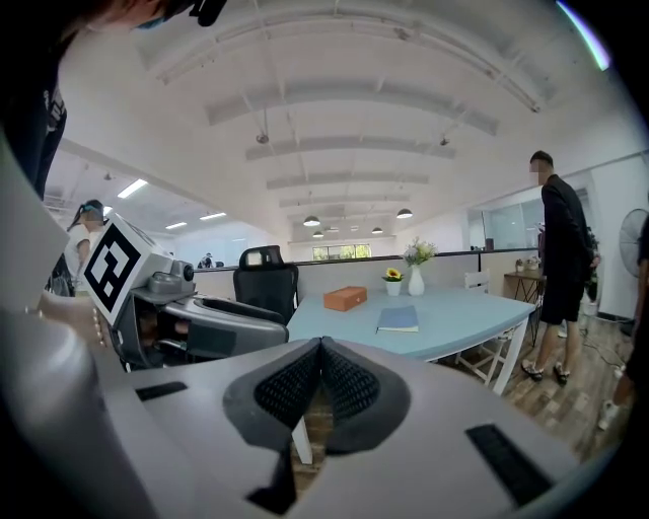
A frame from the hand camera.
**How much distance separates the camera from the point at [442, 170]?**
Depth: 355.2 cm.

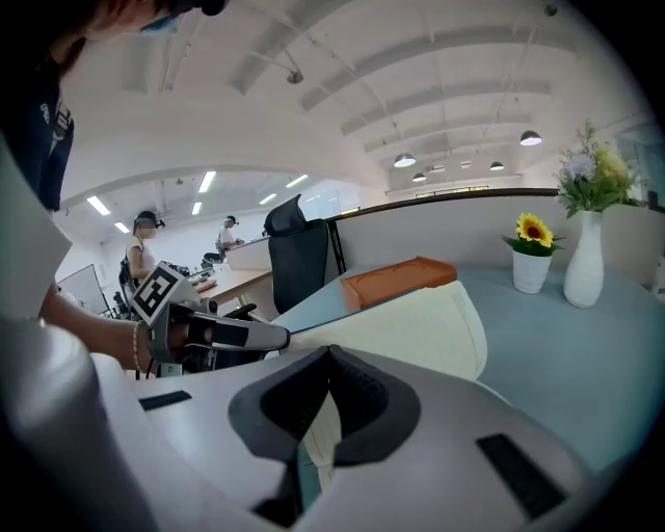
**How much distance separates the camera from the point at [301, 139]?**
Depth: 274.2 cm.

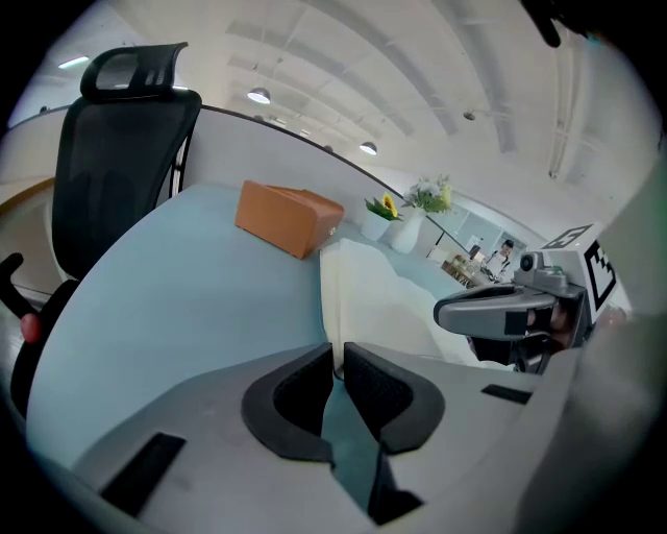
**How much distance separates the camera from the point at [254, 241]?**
Depth: 22.9 cm.

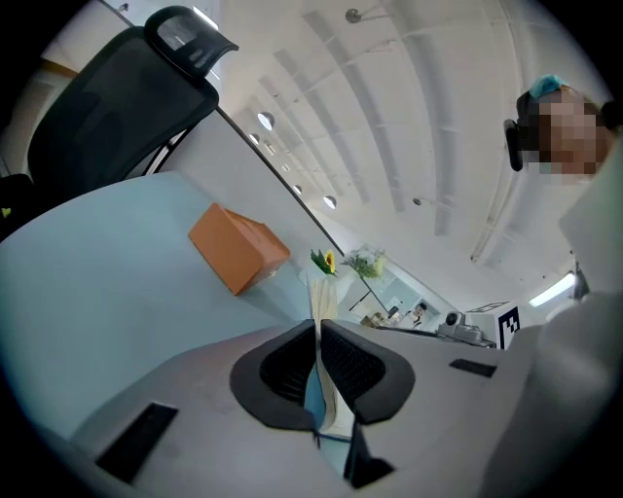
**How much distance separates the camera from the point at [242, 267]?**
Depth: 21.3 cm.

